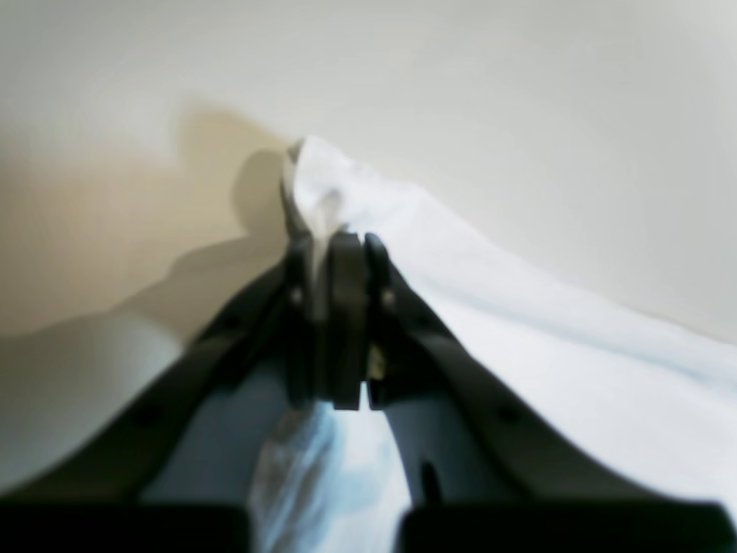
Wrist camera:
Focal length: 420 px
The direct distance between the surface at (667, 173) and the surface at (153, 54) works out to 20 cm.
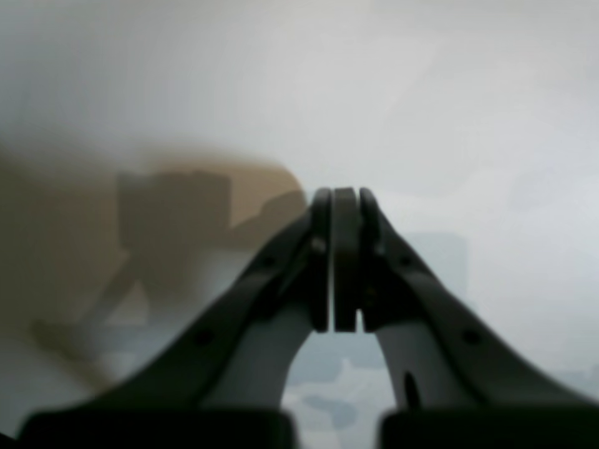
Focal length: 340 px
The direct distance between the surface at (1, 181) and the surface at (97, 342) works out to 9 cm.
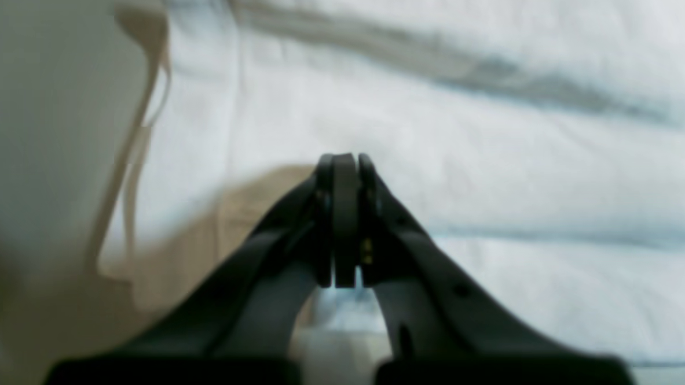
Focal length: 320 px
The direct distance between the surface at (374, 203) and the surface at (91, 305) works out to 14 cm.
